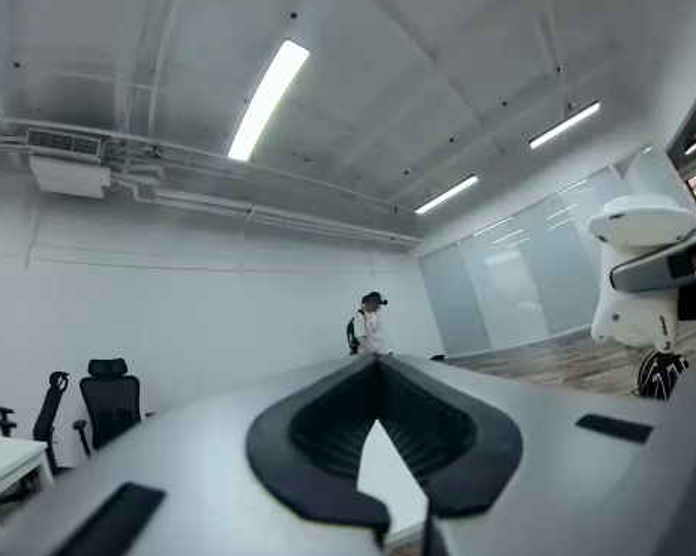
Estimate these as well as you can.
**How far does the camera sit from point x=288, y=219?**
298.8 centimetres

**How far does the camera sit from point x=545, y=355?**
258.5 centimetres

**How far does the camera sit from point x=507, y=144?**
316.9 centimetres

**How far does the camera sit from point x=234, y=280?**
275.1 centimetres

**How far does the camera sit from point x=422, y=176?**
372.1 centimetres

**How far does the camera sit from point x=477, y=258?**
408.2 centimetres

